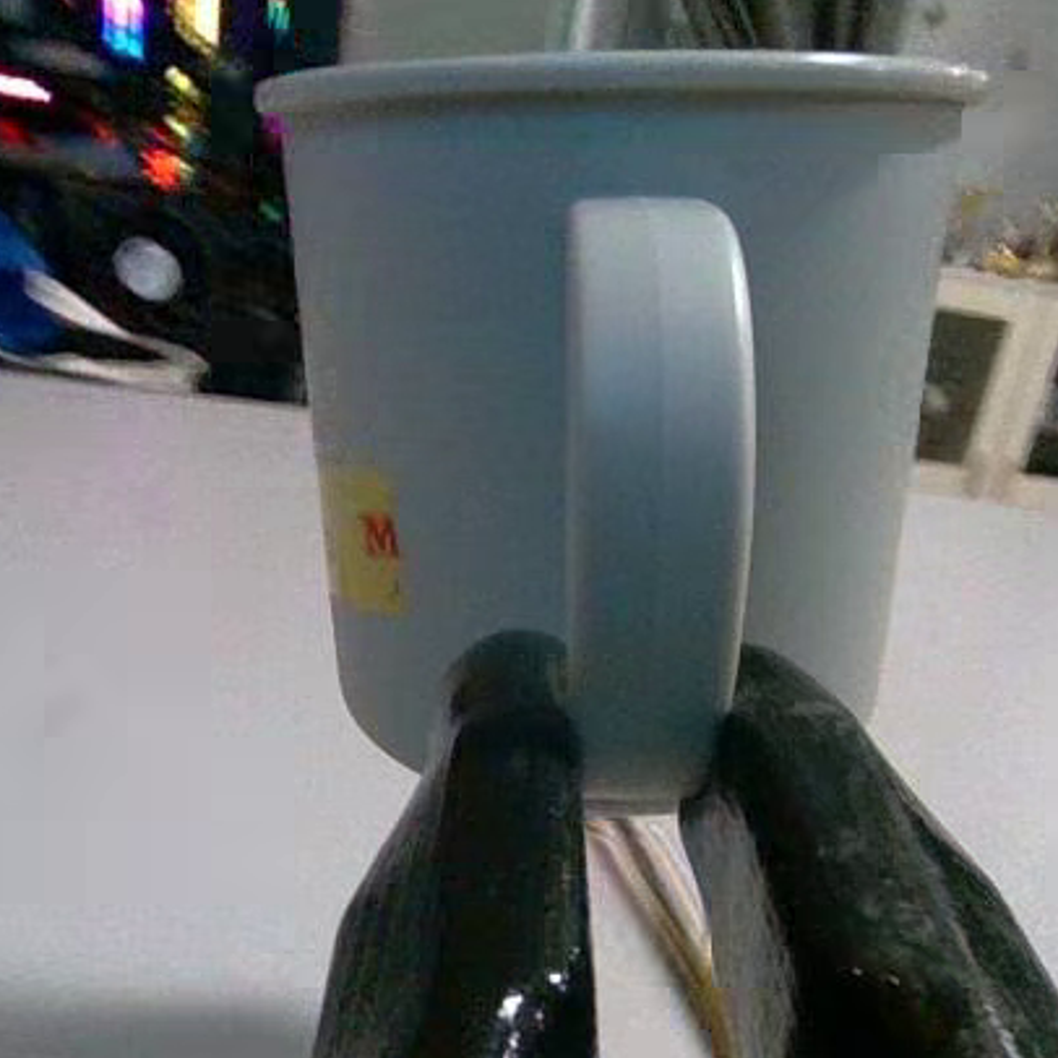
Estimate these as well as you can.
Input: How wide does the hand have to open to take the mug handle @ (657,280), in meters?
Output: 0.014 meters.
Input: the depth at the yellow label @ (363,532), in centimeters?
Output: 12.8 centimeters.
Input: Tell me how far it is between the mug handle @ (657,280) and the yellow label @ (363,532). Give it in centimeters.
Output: 5.8 centimeters.
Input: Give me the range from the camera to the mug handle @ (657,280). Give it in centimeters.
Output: 8.1 centimeters.
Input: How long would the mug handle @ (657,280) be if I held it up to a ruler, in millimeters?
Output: 51 millimeters.
